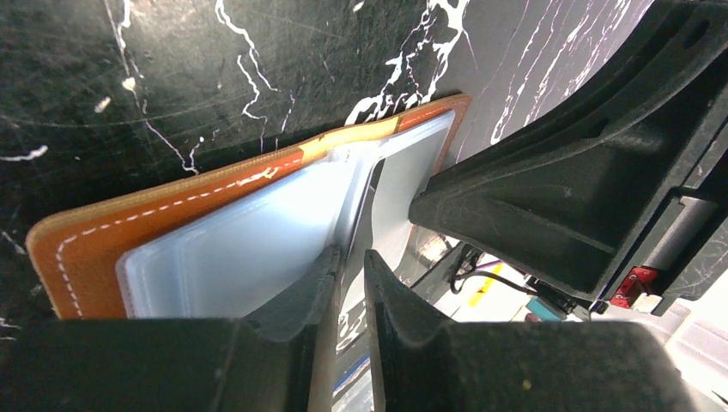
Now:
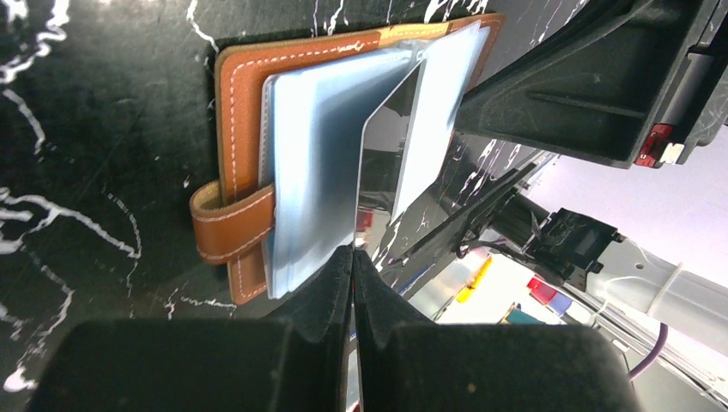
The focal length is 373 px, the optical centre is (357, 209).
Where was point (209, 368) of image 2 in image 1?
on the gripper
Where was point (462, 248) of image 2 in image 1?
[457, 283]
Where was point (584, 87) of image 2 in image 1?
[550, 196]
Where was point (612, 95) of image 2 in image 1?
[584, 208]
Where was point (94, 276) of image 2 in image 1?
out of view
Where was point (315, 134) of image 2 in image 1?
hidden
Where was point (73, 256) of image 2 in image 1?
out of view
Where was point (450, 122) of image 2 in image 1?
[404, 217]
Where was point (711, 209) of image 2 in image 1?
out of view
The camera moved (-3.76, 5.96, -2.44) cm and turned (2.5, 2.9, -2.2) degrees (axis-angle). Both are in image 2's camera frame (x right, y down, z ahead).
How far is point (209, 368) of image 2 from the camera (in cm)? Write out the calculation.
Match in image 1: it moves with the camera, so can't triangulate
Estimated depth ≈ 3.1 cm
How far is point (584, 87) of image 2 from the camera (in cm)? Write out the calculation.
Match in image 1: (550, 196)
Lens distortion: small
With the camera's turn undone = (550, 196) rotated by (-2.5, -2.9, 2.2) degrees = (527, 219)
Shift in y = 219 − 87 = 132 px
Pixels from centre = 219 − 209 = 10 px
Depth = (focal length × move down − pixels from centre × move ahead) / shift = (373 × 5.96 − 10 × (-2.44)) / 132 = (2223.08 − (-24.4)) / 132 = 2247.48 / 132 = 17.0 cm
